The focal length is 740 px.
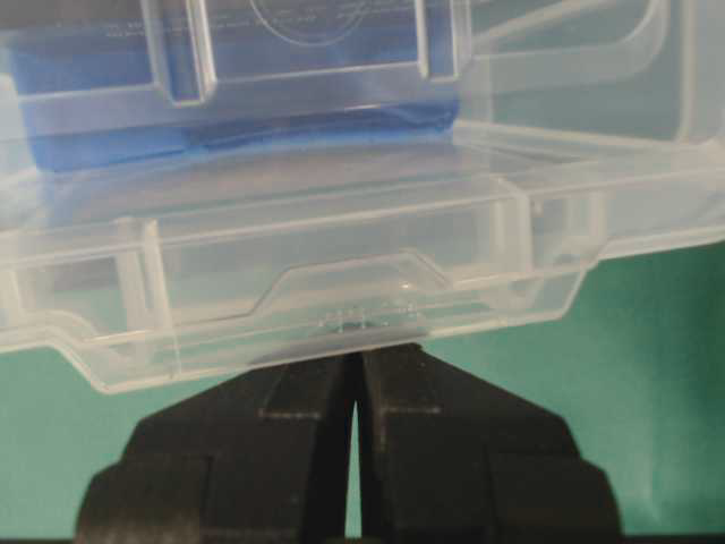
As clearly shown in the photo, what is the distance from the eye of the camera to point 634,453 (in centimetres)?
36.5

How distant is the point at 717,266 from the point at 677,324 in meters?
0.033

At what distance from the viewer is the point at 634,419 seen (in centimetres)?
36.2

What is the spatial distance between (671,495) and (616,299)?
0.108m

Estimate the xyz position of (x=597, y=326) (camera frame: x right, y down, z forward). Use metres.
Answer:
(0.114, 0.021, 0.350)

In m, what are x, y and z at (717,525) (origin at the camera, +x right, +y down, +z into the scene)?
(0.184, 0.124, 0.375)

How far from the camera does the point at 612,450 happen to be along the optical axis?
1.189 ft

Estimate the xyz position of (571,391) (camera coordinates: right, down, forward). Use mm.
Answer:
(103, 53, 353)

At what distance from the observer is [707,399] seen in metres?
0.365

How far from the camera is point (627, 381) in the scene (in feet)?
1.173

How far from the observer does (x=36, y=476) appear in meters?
0.311

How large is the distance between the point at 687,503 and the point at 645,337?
0.091 meters

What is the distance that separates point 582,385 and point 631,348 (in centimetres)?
3.0

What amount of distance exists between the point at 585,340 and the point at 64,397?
23.5cm

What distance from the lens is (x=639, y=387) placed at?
35.9cm

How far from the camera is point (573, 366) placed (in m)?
0.351

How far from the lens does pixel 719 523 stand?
1.230 ft

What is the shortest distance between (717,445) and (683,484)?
26mm
